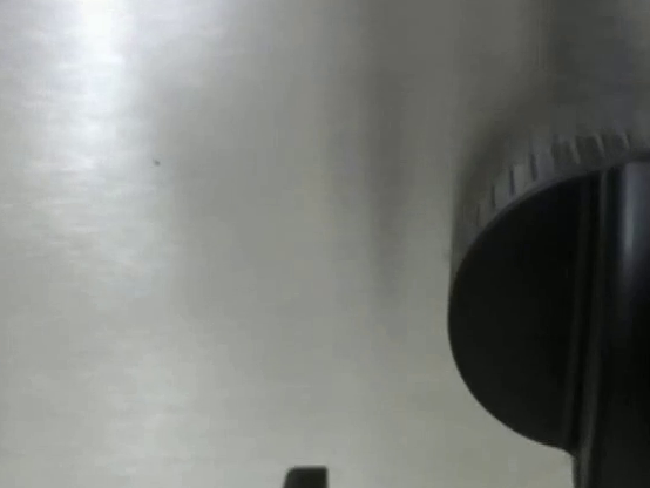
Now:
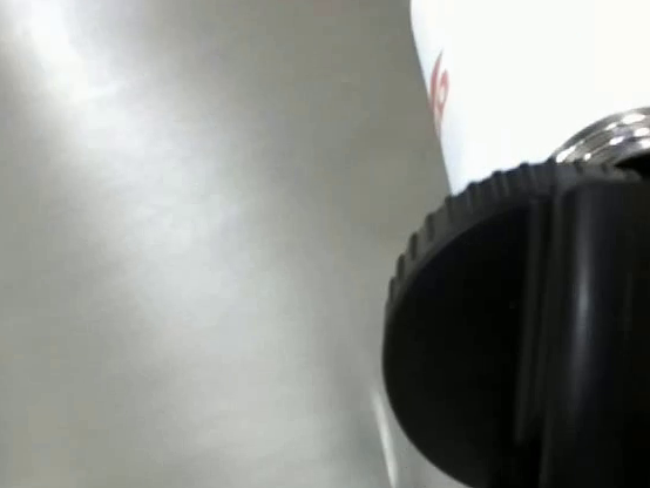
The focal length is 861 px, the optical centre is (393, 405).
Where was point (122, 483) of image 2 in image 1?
out of view
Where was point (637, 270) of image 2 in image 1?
moved
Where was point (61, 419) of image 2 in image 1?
out of view
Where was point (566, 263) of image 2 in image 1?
moved
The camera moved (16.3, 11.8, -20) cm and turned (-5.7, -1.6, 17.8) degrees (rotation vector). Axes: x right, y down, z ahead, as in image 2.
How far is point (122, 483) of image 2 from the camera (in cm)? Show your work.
In image 1: out of view, so can't triangulate
Depth ~ 59.0 cm
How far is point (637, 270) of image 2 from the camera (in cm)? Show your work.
In image 1: it moved, so can't triangulate
Depth ~ 12.6 cm
